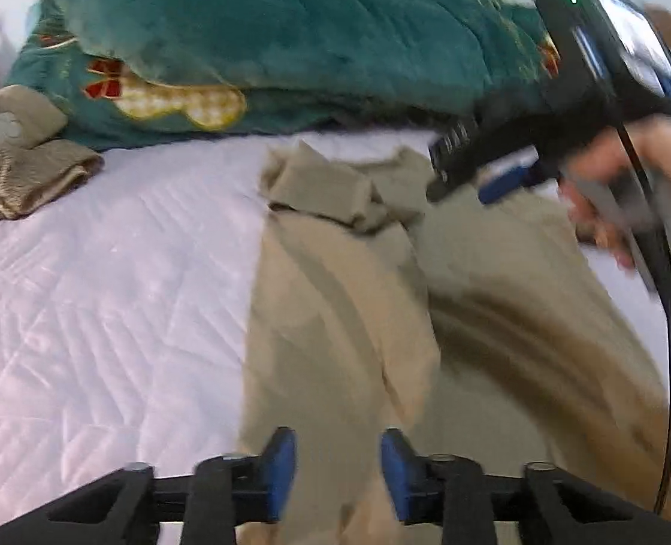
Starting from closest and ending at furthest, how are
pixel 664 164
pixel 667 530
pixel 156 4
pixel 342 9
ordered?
pixel 667 530 → pixel 664 164 → pixel 156 4 → pixel 342 9

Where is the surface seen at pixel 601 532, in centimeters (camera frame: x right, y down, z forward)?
(4.6, 4.2, 5.8)

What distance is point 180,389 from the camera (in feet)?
0.901

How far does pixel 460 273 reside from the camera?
38.7 cm

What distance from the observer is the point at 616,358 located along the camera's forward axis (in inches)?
12.02

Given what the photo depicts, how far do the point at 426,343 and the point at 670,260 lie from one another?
0.162m

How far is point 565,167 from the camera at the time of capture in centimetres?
20.9

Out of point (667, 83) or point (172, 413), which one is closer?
point (667, 83)

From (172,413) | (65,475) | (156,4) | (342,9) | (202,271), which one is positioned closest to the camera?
(65,475)

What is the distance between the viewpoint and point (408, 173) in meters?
0.576

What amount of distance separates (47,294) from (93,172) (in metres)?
0.316

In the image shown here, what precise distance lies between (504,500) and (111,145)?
79.3 centimetres

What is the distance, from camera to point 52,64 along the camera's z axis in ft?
2.149

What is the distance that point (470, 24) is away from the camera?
763 mm

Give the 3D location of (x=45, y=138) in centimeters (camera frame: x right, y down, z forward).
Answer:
(-48.7, -24.4, 63.2)

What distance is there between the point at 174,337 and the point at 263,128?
0.497 metres

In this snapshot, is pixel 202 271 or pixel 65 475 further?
pixel 202 271

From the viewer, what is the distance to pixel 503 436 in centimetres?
25.4

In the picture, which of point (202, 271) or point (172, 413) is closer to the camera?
point (172, 413)

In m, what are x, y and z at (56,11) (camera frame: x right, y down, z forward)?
(-0.698, -0.695, 0.844)

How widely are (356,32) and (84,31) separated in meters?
0.466

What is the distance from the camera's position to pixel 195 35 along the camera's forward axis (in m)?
0.602

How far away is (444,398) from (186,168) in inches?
19.64
